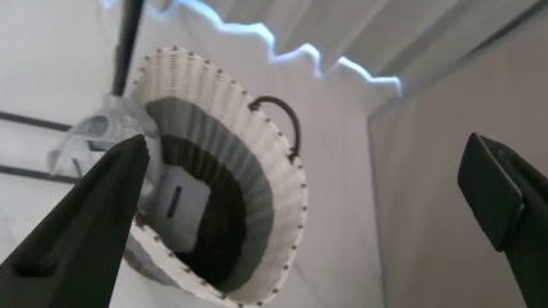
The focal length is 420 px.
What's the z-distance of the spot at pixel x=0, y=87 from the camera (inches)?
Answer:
43.4 in
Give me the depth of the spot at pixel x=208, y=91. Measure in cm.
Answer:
91.0 cm
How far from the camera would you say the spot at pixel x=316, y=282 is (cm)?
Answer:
126.2 cm
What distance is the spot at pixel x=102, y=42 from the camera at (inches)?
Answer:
50.2 in
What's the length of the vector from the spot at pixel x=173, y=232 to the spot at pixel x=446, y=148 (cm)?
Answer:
83.2 cm
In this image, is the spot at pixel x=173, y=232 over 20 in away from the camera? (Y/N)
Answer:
Y
